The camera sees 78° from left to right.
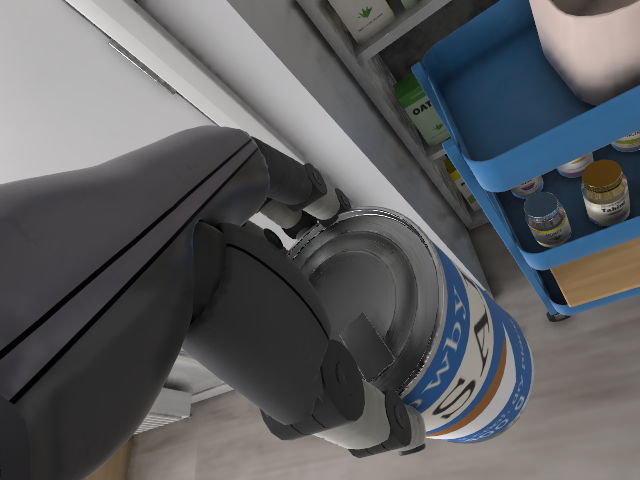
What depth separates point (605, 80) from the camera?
1.477 feet

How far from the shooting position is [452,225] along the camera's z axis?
1.09 metres

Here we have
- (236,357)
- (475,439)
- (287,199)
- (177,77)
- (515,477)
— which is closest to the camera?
(236,357)

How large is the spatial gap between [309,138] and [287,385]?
1.846 ft

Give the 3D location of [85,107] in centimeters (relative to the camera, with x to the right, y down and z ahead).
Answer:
(-32.2, -18.2, 53.8)

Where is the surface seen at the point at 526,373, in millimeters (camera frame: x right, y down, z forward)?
(111, 72, 210)

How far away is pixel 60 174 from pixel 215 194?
30 millimetres

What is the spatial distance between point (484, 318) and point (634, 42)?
16.45 inches

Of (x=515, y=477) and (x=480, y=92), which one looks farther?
(x=515, y=477)

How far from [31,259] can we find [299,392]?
59 mm

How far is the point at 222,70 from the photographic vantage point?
511 millimetres

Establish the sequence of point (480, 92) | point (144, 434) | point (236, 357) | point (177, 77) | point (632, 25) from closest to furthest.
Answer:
point (236, 357) < point (632, 25) < point (177, 77) < point (480, 92) < point (144, 434)

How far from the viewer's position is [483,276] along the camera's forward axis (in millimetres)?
1172

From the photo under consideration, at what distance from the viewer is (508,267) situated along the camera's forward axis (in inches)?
45.89

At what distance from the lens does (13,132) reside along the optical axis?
1.836 feet

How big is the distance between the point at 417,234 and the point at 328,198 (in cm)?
4.3

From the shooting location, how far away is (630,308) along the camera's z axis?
0.95 m

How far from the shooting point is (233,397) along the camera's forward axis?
5.282ft

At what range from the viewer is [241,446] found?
4.842 feet

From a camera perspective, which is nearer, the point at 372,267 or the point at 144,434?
the point at 372,267

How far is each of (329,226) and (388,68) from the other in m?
1.08

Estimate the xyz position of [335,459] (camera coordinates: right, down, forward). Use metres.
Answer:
(0.049, 0.690, 1.231)

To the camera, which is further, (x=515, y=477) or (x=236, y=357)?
(x=515, y=477)
